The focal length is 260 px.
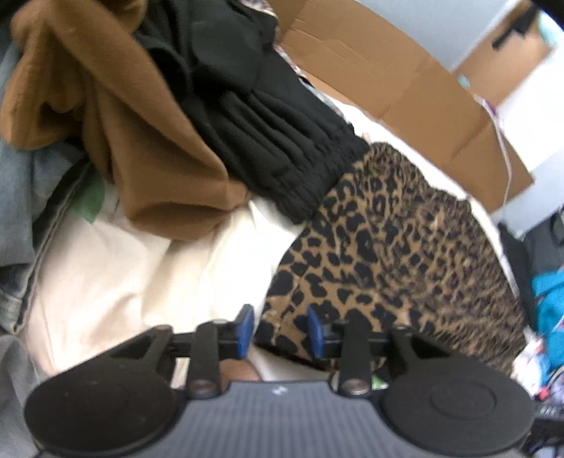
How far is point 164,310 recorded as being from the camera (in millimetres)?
143

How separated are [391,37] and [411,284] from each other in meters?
0.501

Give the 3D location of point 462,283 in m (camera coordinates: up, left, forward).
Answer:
(-0.050, -0.250, 0.289)

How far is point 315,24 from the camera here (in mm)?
388

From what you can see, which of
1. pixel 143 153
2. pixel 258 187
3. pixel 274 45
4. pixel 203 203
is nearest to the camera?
pixel 143 153

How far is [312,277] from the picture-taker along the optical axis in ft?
0.590

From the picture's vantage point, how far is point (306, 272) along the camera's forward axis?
18.1 centimetres

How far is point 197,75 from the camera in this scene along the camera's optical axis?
14.0 centimetres

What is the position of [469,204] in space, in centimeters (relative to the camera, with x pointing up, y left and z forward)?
(8.9, -39.9, 43.7)

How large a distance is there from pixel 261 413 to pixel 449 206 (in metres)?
0.455

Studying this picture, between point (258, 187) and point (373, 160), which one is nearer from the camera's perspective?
point (258, 187)

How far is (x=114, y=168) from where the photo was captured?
0.106 meters

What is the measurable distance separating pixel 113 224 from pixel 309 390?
0.131 meters

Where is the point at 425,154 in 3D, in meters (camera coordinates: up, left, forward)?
(0.234, -0.371, 0.557)

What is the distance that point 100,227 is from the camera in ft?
0.405

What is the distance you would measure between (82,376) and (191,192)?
0.101 meters

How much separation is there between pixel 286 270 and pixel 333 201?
0.279ft

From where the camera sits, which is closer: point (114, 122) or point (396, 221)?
point (114, 122)

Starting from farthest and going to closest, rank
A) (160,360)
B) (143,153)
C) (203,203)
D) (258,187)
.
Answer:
(258,187)
(203,203)
(143,153)
(160,360)

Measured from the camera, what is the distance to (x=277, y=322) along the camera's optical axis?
152 mm

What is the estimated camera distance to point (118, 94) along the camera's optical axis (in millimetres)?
63

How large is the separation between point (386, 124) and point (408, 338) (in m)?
0.588

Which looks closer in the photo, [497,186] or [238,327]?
[238,327]
